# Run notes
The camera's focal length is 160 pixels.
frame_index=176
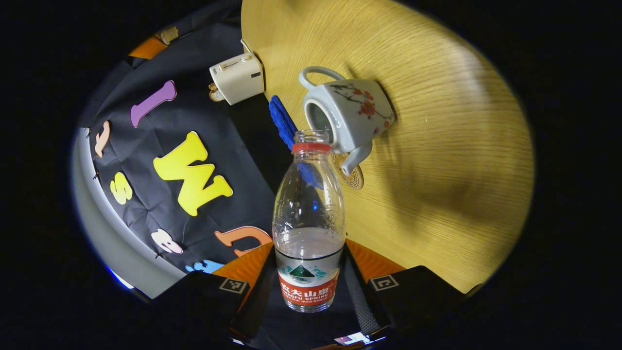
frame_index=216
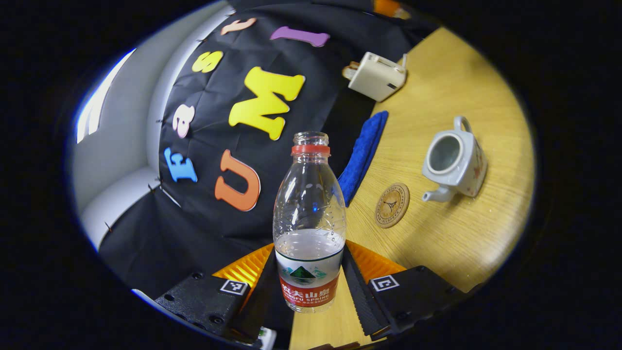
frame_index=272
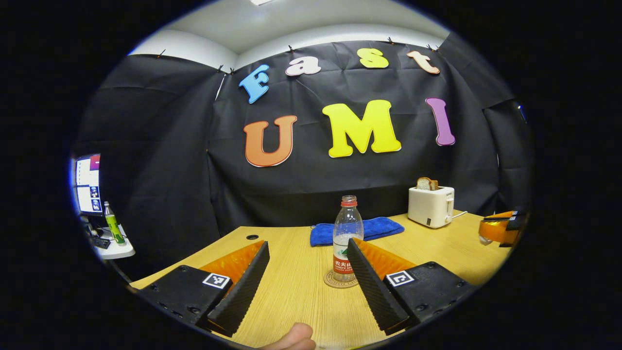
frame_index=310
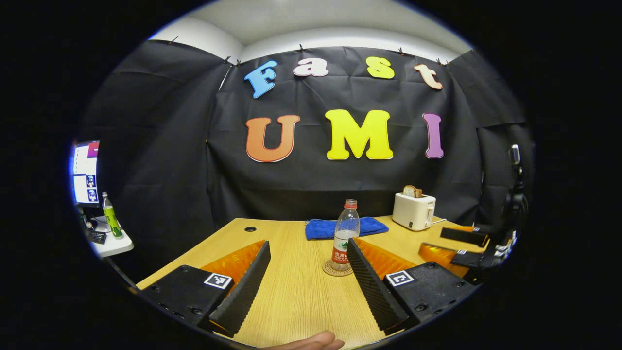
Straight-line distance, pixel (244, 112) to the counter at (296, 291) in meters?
approx. 0.930 metres

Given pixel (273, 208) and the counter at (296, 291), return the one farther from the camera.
pixel (273, 208)

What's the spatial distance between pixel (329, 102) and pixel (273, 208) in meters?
approx. 0.681 metres

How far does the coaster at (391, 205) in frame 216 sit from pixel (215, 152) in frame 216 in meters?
approx. 0.794 metres

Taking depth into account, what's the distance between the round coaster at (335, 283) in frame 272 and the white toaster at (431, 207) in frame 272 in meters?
approx. 0.429 metres

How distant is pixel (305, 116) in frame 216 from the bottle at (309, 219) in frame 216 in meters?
approx. 0.568 metres

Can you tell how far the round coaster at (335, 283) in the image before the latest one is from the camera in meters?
approx. 0.240 metres

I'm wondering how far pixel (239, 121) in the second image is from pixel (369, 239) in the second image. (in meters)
approx. 0.698 metres

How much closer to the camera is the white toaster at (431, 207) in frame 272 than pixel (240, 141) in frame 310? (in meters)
0.329 metres

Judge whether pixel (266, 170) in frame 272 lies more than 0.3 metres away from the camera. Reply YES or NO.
YES

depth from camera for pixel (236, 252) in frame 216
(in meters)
approx. 0.670 metres

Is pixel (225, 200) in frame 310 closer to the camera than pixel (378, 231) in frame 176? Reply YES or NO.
NO

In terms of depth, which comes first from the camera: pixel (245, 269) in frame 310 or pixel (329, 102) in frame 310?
pixel (245, 269) in frame 310

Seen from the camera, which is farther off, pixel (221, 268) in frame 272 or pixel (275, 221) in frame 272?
pixel (275, 221) in frame 272

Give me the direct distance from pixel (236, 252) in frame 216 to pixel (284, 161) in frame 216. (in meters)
approx. 0.611 metres

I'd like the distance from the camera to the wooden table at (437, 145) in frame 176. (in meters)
approx. 0.107 metres

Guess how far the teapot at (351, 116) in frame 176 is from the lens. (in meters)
approx. 0.111 metres

